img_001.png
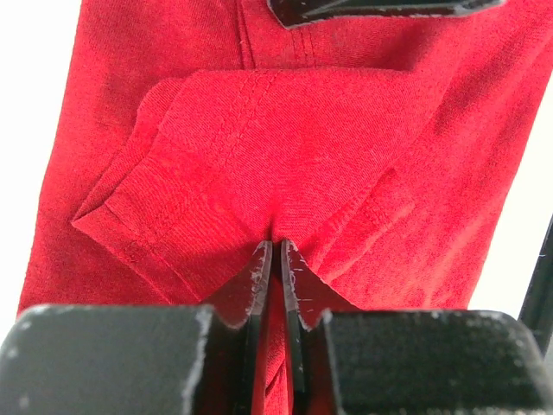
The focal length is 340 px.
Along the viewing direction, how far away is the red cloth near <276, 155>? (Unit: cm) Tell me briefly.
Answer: 13.8 cm, roughly.
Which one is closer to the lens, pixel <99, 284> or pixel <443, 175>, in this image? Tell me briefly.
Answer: Going with pixel <99, 284>.
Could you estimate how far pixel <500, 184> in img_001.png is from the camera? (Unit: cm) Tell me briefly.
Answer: About 18.1 cm.
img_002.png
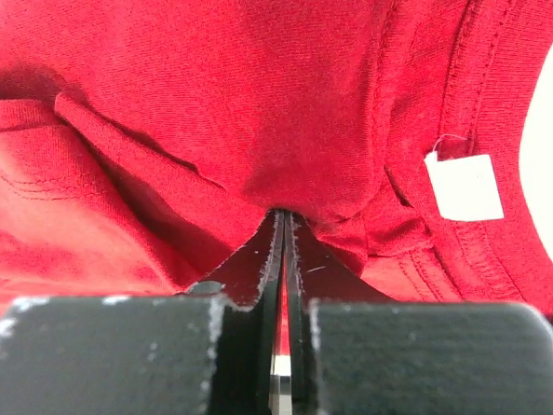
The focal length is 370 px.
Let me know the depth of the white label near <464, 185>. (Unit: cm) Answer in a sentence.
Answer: I'd say 11.9 cm.
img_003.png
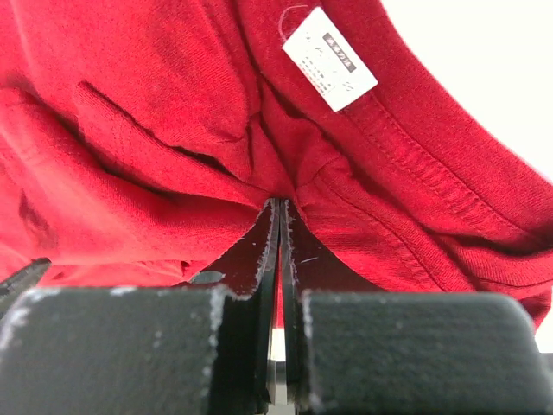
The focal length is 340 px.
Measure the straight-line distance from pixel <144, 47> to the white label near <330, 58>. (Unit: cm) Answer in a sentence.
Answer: It comes to 6.9 cm.
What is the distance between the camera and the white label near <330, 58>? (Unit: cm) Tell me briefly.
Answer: Roughly 10.4 cm from the viewpoint.
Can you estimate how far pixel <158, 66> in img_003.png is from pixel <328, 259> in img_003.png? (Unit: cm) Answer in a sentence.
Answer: It's about 9.7 cm.
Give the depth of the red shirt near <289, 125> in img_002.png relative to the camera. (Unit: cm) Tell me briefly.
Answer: Somewhere near 12.4 cm.
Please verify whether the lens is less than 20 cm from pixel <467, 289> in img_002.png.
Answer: yes
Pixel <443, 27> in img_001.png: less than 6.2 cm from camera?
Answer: no
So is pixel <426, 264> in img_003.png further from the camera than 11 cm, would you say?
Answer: yes
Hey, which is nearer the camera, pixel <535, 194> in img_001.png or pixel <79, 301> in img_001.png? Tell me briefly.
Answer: Looks like pixel <79, 301> in img_001.png.
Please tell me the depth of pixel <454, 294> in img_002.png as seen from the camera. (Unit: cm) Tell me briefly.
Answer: Somewhere near 15.1 cm.
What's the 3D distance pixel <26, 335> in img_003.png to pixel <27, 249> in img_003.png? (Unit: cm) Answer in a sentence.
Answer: It's about 24.0 cm.
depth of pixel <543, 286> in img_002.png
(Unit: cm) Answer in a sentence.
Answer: It's about 14.4 cm away.
